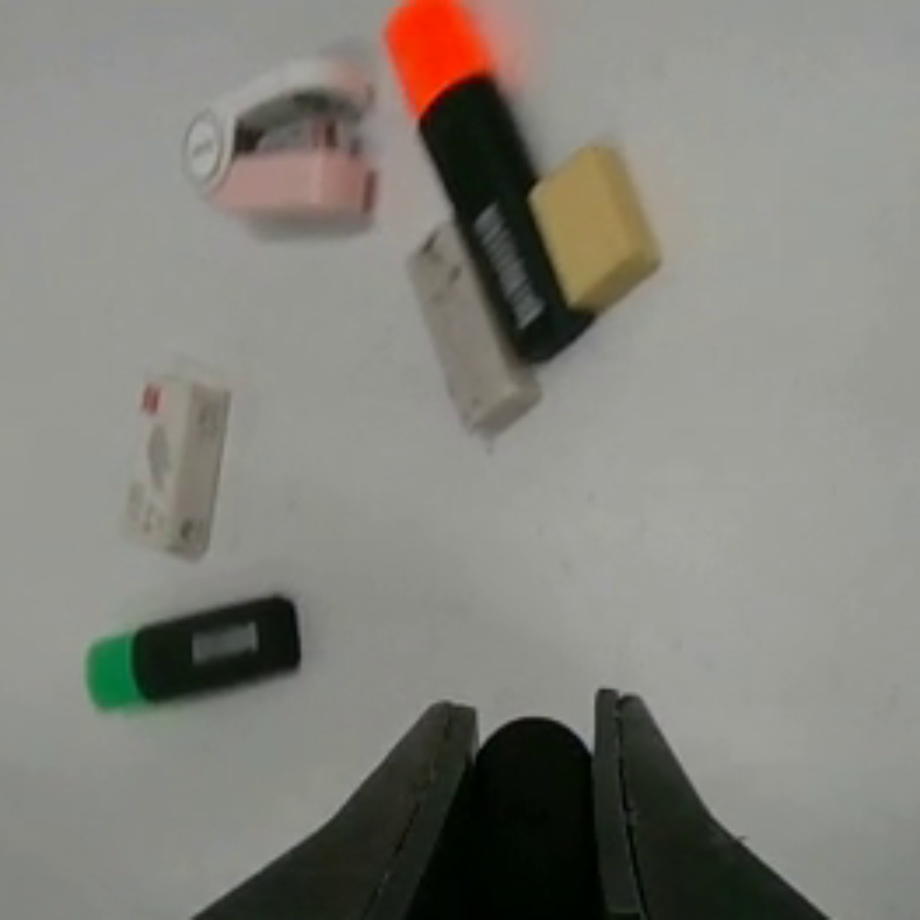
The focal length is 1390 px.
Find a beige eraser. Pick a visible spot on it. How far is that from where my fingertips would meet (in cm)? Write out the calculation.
Where the fingertips would meet: at (542, 727), depth ~ 14.9 cm
Beige eraser: at (599, 225), depth ~ 32.3 cm
Ahead = object depth - fingertip depth = 32.3 - 14.9 = 17.4 cm
Right of the fingertips ~ 0.7 cm
Down from the fingertips ~ -9.5 cm
Straight-line distance = sqrt(ahead**2 + right**2 + down**2) = sqrt(17.4**2 + 0.7**2 + (-9.5)**2) = 19.8 cm
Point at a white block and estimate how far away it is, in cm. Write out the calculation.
Position in the image: (176, 460)
Edges: (164, 551), (190, 377)
Apparent size = sqrt((190 - 164)**2 + (551 - 377)**2) = 176 px
Actual size ~ 5.7 cm
Depth = focal length * actual size / apparent size = 1390 * 5.7 / 176 = 45.0 cm
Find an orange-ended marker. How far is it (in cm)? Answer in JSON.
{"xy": [473, 162], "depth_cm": 34.7}
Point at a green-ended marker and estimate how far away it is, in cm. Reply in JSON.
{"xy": [194, 648], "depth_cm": 43.6}
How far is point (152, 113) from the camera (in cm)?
48.0
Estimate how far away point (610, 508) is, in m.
0.338
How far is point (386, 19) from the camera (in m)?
0.394
